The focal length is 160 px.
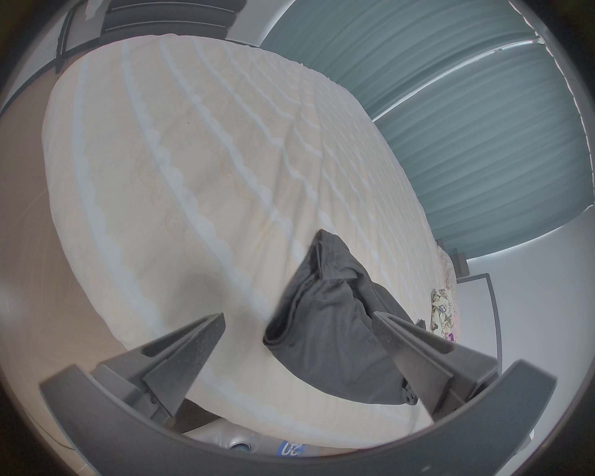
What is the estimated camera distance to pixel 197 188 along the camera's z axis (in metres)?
0.135

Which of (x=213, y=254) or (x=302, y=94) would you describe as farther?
(x=302, y=94)

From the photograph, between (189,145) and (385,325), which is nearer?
(385,325)

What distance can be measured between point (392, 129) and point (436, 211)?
0.933 meters

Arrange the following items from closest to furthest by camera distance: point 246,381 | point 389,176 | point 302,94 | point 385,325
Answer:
point 385,325
point 246,381
point 302,94
point 389,176

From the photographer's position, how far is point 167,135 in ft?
0.403

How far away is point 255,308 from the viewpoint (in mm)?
140

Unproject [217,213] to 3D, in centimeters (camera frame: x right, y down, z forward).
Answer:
(-7.5, -2.3, 14.2)

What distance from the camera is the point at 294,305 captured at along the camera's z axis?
0.511 feet

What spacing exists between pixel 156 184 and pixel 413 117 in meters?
1.747

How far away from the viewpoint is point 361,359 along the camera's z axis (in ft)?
0.610

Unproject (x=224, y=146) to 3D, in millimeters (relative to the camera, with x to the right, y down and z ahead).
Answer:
(-86, -108, 165)

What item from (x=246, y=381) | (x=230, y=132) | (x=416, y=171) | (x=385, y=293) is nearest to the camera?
(x=246, y=381)

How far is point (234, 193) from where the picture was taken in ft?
0.521

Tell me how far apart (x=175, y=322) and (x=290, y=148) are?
26.6cm

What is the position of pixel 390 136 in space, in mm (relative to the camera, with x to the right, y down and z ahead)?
(864, -934, 1197)

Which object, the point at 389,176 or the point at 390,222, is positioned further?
the point at 389,176

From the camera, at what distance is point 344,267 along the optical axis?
7.75 inches

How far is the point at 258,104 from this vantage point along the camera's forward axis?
0.751ft

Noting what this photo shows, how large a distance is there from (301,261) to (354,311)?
0.103 metres

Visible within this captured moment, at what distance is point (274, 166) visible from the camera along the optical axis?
0.203 meters

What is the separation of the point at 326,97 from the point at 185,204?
64.8 cm

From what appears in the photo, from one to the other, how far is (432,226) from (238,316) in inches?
79.89
